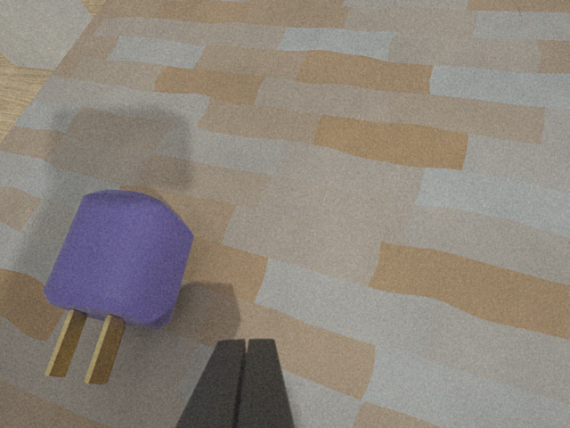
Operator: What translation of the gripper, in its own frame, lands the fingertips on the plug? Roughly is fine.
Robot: left by 4 centimetres, up by 1 centimetre, forward by 2 centimetres
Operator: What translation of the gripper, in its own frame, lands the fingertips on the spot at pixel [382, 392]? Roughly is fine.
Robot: right by 4 centimetres, down by 2 centimetres, forward by 1 centimetre
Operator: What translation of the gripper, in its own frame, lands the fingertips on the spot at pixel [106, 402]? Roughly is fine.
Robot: left by 5 centimetres, down by 4 centimetres, forward by 2 centimetres
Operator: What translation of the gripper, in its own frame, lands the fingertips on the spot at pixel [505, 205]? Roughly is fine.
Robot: right by 8 centimetres, up by 2 centimetres, forward by 4 centimetres
